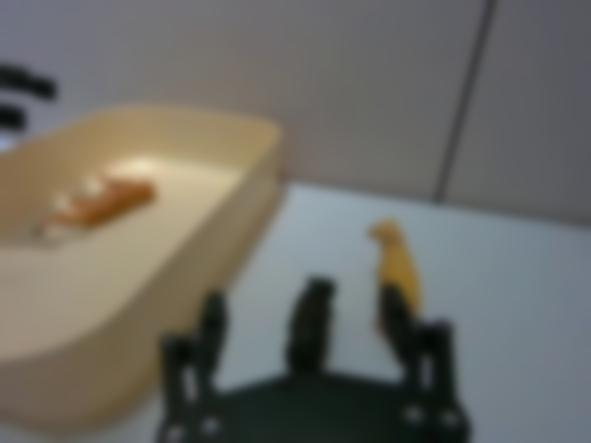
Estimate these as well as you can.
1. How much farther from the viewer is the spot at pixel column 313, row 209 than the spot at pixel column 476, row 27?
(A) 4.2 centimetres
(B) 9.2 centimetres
(B)
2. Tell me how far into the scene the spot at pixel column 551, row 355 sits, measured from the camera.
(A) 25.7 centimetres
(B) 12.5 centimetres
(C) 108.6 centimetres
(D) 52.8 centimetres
(A)
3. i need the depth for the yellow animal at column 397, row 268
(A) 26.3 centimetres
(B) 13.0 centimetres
(A)
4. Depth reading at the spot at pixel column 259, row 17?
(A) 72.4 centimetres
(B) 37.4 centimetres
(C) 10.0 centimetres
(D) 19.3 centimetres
(B)
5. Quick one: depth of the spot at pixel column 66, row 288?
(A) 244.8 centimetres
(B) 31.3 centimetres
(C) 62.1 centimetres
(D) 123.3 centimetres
(B)
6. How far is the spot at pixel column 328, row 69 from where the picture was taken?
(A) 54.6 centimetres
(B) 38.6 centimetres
(B)
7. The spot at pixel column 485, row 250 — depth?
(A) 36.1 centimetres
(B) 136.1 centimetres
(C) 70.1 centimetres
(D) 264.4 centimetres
(A)
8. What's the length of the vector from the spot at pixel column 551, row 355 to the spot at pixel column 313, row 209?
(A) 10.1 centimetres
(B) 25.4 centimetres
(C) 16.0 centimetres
(B)
